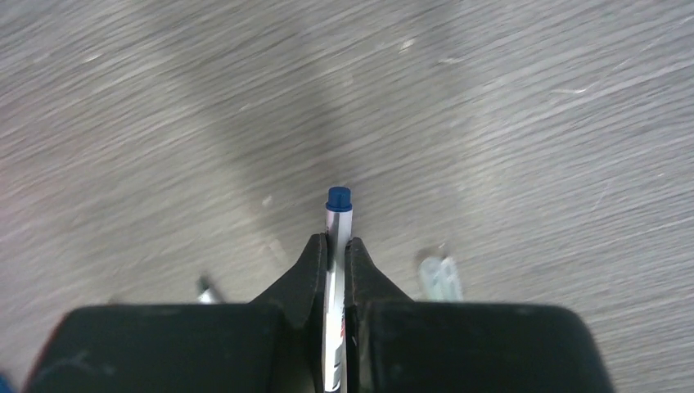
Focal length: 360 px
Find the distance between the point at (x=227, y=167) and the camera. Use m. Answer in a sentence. The point at (x=227, y=167) is at a depth of 0.154 metres.
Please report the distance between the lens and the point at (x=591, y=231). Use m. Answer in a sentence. Looking through the camera, the point at (x=591, y=231) is about 0.154 metres away.
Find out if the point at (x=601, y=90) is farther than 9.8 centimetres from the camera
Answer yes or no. yes
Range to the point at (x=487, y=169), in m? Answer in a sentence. In this image, the depth of the point at (x=487, y=169) is roughly 0.148 metres.
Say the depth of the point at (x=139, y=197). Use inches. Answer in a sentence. Along the camera's viewing axis, the point at (x=139, y=197) is 6.3 inches out.
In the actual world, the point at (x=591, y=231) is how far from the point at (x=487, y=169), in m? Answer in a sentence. From the point at (x=591, y=231) to the point at (x=487, y=169) it is 0.056 metres.
